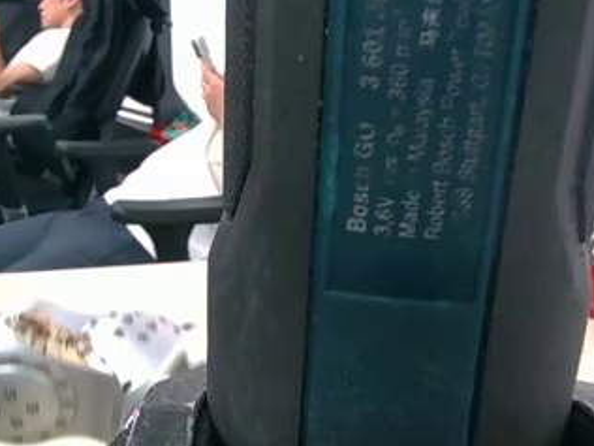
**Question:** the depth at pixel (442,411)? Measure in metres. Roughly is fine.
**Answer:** 0.06

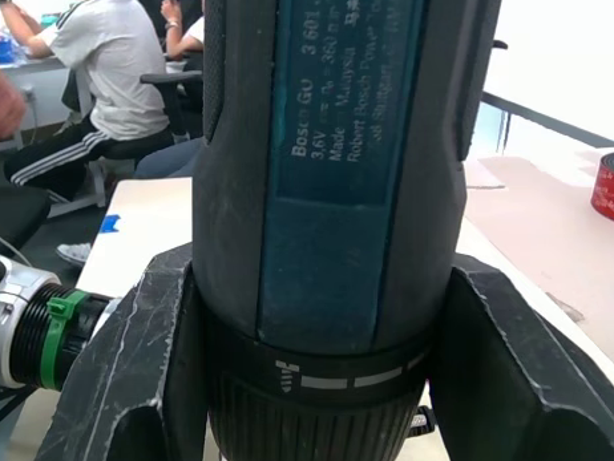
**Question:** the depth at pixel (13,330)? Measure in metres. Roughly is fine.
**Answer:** 0.26

